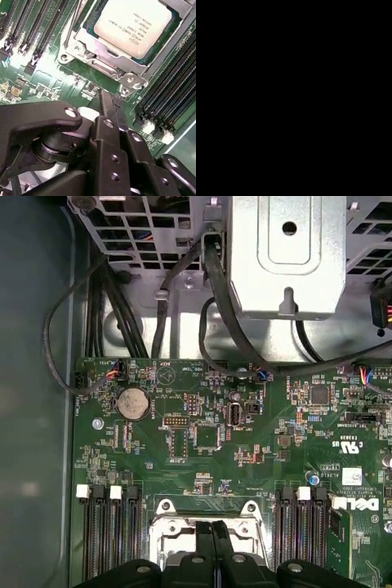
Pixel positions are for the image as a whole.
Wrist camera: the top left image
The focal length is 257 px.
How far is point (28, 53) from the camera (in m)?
0.19
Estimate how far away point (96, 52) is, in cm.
18.6
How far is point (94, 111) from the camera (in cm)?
14.5
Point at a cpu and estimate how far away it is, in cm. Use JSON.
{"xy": [135, 19], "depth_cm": 17.3}
